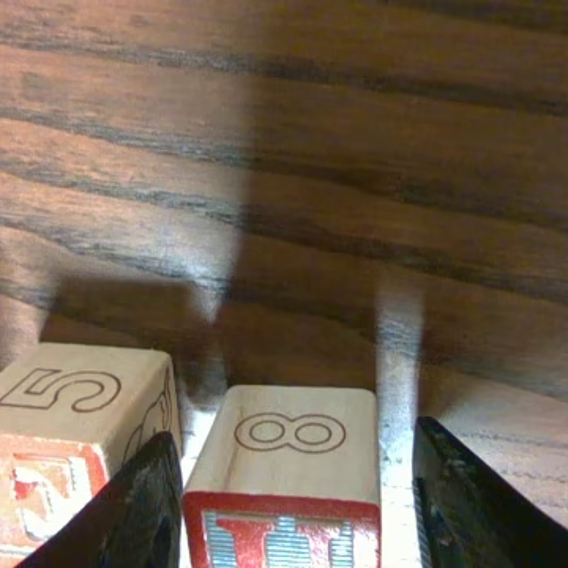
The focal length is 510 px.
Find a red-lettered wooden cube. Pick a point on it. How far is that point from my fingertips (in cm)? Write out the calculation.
Where the fingertips would meet: at (281, 469), depth ≈ 9.5 cm
Red-lettered wooden cube: at (281, 489), depth ≈ 7.6 cm
Forward = object depth − fingertip depth = 7.6 − 9.5 = -1.9 cm
Right of the fingertips ≈ 0.0 cm
Down from the fingertips ≈ -0.4 cm
Straight-line distance = √(forward² + right² + down²) = √((-1.9)² + 0.0² + (-0.4)²) = 1.9 cm
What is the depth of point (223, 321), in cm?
10.0
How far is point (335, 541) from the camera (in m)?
0.08
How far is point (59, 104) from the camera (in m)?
0.09
